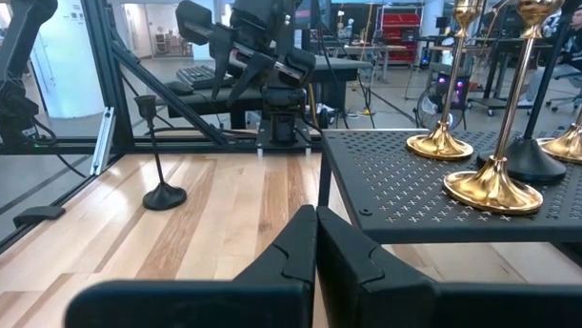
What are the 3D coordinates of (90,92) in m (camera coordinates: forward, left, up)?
(3.327, 2.184, 0.774)

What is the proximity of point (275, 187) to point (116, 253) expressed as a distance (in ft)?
0.841

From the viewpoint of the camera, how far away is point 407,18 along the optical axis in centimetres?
390.9

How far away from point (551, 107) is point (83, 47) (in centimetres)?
494.9

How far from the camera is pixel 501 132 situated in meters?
0.226

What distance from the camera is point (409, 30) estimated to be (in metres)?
3.970

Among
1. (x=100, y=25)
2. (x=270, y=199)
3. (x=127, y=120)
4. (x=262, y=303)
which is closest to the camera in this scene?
(x=262, y=303)

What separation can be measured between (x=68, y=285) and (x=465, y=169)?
0.418m

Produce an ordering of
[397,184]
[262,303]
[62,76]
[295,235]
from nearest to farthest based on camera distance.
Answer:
[262,303]
[295,235]
[397,184]
[62,76]

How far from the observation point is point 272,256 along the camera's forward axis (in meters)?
0.068

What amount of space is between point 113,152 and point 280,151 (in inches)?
14.03

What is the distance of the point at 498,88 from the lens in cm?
359.3

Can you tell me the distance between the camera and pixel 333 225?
8.5 centimetres

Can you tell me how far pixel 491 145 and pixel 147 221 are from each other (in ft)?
1.460

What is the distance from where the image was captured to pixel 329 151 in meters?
0.331

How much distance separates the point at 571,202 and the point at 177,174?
21.36 inches

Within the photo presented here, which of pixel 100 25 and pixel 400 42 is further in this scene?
pixel 400 42

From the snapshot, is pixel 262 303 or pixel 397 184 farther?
pixel 397 184

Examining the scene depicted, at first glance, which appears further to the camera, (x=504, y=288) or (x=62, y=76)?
(x=62, y=76)

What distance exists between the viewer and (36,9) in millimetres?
613

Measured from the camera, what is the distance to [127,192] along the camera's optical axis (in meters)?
0.512

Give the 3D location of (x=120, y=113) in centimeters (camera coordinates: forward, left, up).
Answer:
(63.8, 35.6, 10.4)

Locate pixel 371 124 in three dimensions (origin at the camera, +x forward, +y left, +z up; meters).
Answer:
(3.419, -0.877, 0.433)
